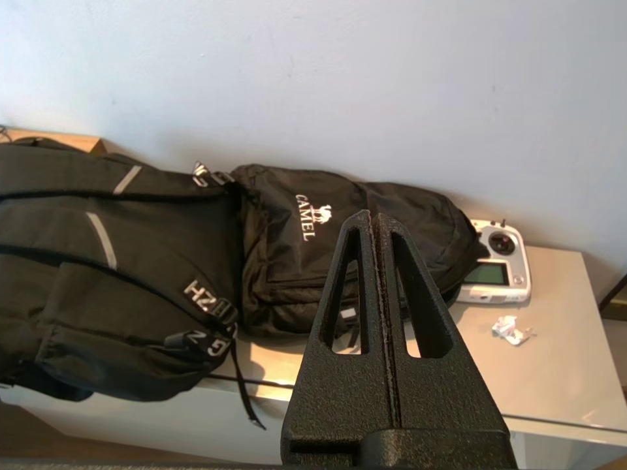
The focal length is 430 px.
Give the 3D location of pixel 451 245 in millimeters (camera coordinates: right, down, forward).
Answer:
(215, 17, 648)

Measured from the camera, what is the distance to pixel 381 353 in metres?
0.086

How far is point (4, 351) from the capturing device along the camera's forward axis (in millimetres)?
473

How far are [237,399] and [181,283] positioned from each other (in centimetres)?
23.3

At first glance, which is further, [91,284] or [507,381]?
[507,381]

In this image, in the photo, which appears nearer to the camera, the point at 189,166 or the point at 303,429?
the point at 303,429

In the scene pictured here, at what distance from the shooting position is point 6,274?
19.49 inches

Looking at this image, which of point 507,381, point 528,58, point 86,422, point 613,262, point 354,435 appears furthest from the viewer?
point 86,422

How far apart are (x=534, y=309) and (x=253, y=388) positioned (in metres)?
0.489

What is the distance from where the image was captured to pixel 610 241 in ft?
2.537

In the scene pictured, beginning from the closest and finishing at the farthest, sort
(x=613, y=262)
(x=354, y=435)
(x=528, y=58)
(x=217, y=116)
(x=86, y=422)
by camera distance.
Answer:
1. (x=354, y=435)
2. (x=528, y=58)
3. (x=217, y=116)
4. (x=613, y=262)
5. (x=86, y=422)

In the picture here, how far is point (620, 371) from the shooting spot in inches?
44.89

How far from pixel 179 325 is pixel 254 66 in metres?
0.385

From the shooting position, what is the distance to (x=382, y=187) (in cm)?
75.3

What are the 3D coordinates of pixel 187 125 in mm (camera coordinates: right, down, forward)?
(-215, -189, 748)

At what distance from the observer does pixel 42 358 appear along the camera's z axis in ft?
1.558

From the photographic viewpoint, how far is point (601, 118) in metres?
0.595

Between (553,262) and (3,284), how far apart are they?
2.800 ft

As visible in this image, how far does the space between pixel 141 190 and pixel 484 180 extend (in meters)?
0.547

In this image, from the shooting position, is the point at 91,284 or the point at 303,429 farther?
the point at 91,284

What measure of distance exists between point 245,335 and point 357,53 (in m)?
0.461

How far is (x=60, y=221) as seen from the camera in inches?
20.69

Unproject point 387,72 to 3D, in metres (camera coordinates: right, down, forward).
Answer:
(0.107, -0.233, 0.607)
